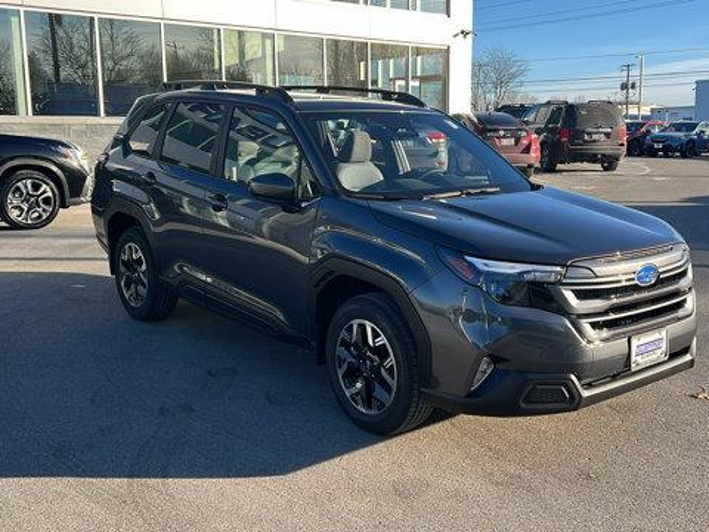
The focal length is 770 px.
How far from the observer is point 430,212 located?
13.0ft

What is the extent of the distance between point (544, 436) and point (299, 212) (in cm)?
180

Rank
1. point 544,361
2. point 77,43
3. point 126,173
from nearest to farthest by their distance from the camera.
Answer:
point 544,361
point 126,173
point 77,43

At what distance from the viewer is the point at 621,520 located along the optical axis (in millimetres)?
3185

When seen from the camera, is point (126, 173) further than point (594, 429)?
Yes

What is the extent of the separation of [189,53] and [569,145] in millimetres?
10055

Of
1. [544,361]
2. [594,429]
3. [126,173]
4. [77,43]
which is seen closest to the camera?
[544,361]

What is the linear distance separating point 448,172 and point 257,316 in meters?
1.47

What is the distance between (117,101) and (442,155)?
14.0m

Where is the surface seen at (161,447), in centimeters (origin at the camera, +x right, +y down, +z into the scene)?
(-97, 91, 397)

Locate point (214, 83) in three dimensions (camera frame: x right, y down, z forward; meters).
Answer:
(-1.01, -1.32, 5.66)

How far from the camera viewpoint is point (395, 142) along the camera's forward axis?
4763 mm

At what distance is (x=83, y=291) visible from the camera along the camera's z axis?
24.0ft

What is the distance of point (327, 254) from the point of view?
412 cm

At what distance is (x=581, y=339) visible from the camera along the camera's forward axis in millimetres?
3414

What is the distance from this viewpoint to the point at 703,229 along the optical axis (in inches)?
427

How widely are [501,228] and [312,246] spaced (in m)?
1.07

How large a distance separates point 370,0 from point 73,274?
46.8 ft

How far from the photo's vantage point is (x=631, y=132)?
1364 inches

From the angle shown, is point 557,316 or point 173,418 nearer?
point 557,316

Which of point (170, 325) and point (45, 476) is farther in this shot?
point (170, 325)

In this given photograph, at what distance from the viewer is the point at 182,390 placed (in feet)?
15.6

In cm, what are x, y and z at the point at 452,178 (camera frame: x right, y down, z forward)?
(60, -54, 471)
